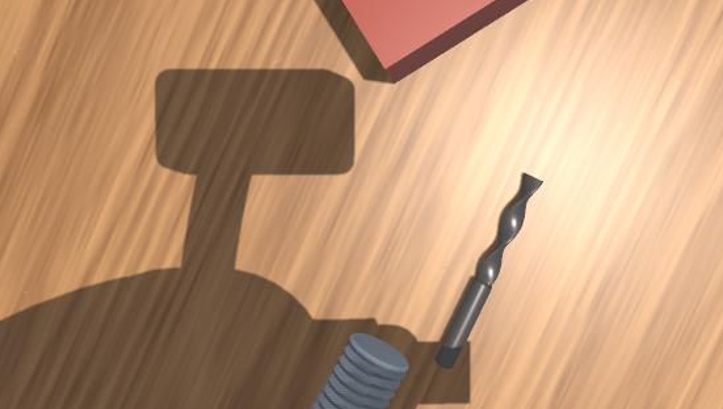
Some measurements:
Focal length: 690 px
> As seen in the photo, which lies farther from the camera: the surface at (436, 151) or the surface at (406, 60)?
the surface at (436, 151)
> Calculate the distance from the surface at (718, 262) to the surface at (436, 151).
3.8 inches
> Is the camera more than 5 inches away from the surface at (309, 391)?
yes
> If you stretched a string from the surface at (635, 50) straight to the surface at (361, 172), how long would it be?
3.7 inches
